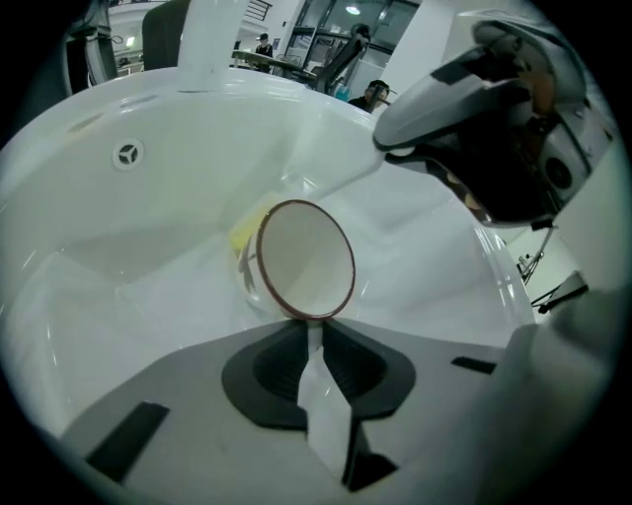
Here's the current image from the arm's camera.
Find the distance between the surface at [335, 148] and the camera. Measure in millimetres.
Somewhere near 233 millimetres.

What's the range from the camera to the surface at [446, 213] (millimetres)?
The depth is 187 millimetres.

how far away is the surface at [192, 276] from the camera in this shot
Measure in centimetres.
I'd estimate 13.8 centimetres.

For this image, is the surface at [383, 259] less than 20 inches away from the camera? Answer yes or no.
Yes

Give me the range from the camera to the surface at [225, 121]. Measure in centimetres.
That's 11.5 centimetres.

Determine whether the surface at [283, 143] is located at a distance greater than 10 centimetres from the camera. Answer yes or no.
Yes

